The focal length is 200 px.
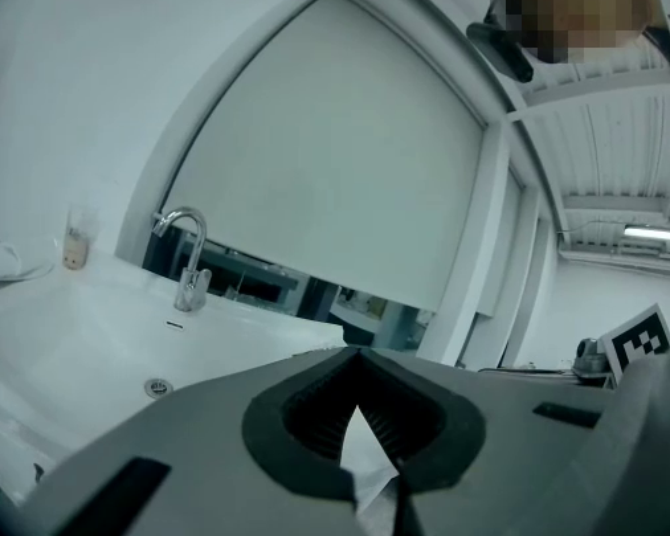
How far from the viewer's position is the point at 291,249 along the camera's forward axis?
0.797 metres

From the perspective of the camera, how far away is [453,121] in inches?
40.08

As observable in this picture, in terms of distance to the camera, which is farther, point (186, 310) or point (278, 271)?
point (278, 271)

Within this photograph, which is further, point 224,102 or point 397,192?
point 397,192

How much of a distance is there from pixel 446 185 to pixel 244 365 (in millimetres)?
1343

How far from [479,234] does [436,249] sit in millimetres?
351

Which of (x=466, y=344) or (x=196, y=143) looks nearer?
(x=196, y=143)

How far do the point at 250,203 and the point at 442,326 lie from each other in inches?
50.66

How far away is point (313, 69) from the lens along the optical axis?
0.654 metres

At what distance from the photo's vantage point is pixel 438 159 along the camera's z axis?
1017 mm

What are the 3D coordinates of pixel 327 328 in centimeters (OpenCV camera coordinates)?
(-2.7, 21.5, 69.5)

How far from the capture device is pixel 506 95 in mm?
929

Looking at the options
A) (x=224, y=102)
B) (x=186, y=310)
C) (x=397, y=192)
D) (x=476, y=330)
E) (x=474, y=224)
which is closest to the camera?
(x=186, y=310)

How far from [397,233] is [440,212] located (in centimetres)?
36.9

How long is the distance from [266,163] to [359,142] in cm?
43.3

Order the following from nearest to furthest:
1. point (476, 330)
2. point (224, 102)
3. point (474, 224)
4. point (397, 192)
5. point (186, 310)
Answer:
point (186, 310), point (224, 102), point (397, 192), point (474, 224), point (476, 330)

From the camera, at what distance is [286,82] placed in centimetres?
63.5

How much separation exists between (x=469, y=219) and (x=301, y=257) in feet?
3.866

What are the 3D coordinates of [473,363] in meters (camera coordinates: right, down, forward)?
(1.401, 1.022, 1.700)

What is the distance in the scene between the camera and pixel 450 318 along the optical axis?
3.770 feet

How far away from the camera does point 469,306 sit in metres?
1.136

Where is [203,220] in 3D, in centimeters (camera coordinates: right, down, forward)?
(-31.4, -10.8, 42.7)

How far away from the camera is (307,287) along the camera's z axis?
1163 mm
